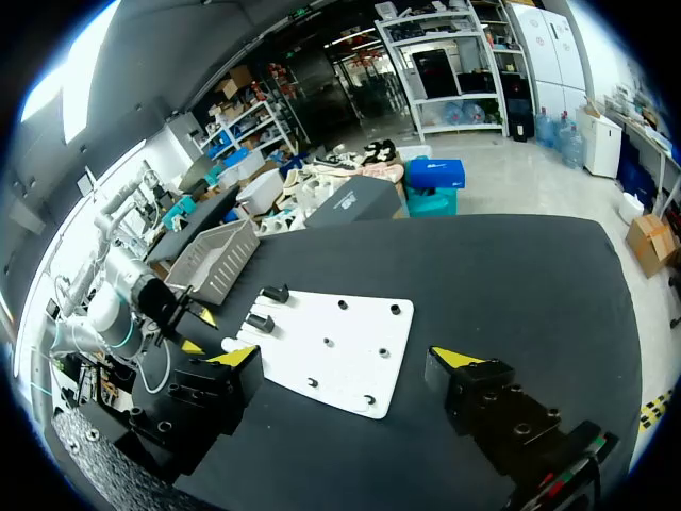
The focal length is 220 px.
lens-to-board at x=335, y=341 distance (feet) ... 1.0
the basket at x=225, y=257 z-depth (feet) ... 1.6
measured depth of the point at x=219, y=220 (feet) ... 4.4
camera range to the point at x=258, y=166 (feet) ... 8.2
